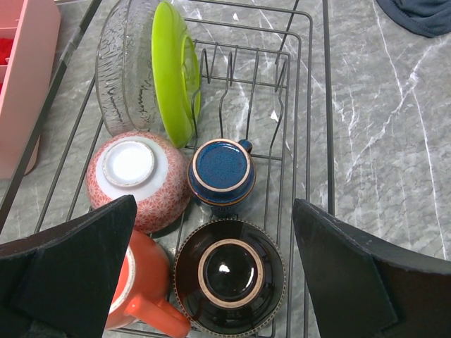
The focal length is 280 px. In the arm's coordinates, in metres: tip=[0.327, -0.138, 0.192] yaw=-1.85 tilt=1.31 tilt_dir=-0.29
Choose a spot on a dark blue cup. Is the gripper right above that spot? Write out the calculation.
Dark blue cup: pixel (221, 168)
Going straight down, the gripper lands at: (211, 239)
Error right in the picture ≈ 0.006 m
Error up in the picture ≈ 0.055 m
Picture right, in the arm's axes = (cos(yaw), sin(yaw)) = (cos(-1.85), sin(-1.85)) = (-0.276, -0.961)
Picture up, in the arm's axes = (-sin(yaw), cos(yaw)) = (0.961, -0.276)
Move = error right · picture right + error up · picture up = 0.006 · (-0.276, -0.961) + 0.055 · (0.961, -0.276) = (0.051, -0.021) m
New position = tip + move = (0.327, -0.138) + (0.051, -0.021) = (0.378, -0.159) m
Distance to move = √(0.051² + (-0.021)²) = 0.055 m
Lined up (within 0.02 m)? 0.055 ≥ 0.02, so no
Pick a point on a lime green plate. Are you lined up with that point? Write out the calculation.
Lime green plate: pixel (174, 59)
Going straight down, the gripper lands at: (211, 239)
Error right in the picture ≈ -0.040 m
Error up in the picture ≈ 0.148 m
Picture right, in the arm's axes = (cos(yaw), sin(yaw)) = (cos(-1.85), sin(-1.85)) = (-0.276, -0.961)
Picture up, in the arm's axes = (-sin(yaw), cos(yaw)) = (0.961, -0.276)
Move = error right · picture right + error up · picture up = -0.040 · (-0.276, -0.961) + 0.148 · (0.961, -0.276) = (0.153, -0.002) m
New position = tip + move = (0.327, -0.138) + (0.153, -0.002) = (0.480, -0.140) m
Distance to move = √(0.153² + (-0.002)²) = 0.153 m
Lined up (within 0.02 m)? 0.153 ≥ 0.02, so no
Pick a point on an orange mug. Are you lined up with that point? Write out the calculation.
Orange mug: pixel (143, 284)
Going straight down, the gripper lands at: (211, 239)
Error right in the picture ≈ -0.047 m
Error up in the picture ≈ -0.039 m
Picture right, in the arm's axes = (cos(yaw), sin(yaw)) = (cos(-1.85), sin(-1.85)) = (-0.276, -0.961)
Picture up, in the arm's axes = (-sin(yaw), cos(yaw)) = (0.961, -0.276)
Move = error right · picture right + error up · picture up = -0.047 · (-0.276, -0.961) + (-0.039) · (0.961, -0.276) = (-0.025, 0.056) m
New position = tip + move = (0.327, -0.138) + (-0.025, 0.056) = (0.302, -0.082) m
Distance to move = √((-0.025)² + 0.056²) = 0.061 m
Lined up (within 0.02 m)? 0.061 ≥ 0.02, so no
